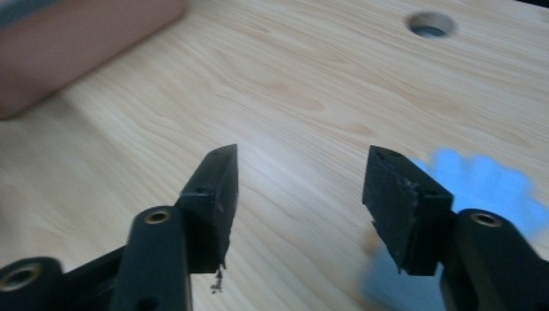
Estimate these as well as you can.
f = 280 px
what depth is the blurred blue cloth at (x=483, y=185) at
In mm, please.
roughly 185 millimeters
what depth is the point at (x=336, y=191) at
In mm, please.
roughly 203 millimeters
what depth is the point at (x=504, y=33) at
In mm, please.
roughly 281 millimeters
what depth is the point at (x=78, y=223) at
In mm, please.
roughly 209 millimeters
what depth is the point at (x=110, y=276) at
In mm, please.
roughly 66 millimeters
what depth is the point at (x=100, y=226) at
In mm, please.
roughly 206 millimeters
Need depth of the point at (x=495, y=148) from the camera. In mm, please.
roughly 210 millimeters
